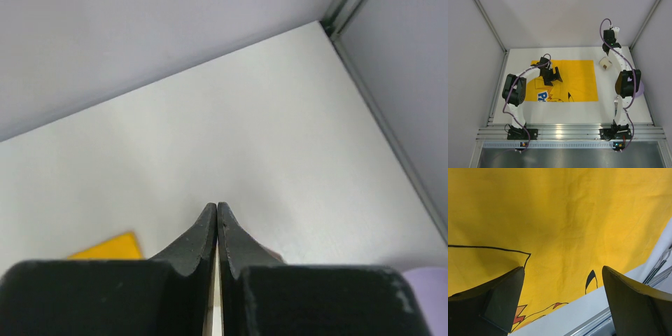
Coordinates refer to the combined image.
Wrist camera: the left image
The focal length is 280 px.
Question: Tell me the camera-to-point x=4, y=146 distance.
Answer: approximately 32.3 centimetres

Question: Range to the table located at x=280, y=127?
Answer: approximately 35.2 centimetres

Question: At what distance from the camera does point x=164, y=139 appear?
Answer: approximately 33.7 centimetres

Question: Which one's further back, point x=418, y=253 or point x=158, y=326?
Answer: point x=418, y=253

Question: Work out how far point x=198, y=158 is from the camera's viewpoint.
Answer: approximately 33.6 centimetres

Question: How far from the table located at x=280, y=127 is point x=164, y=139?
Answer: approximately 14.7 centimetres

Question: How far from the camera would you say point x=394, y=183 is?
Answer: approximately 35.0 centimetres

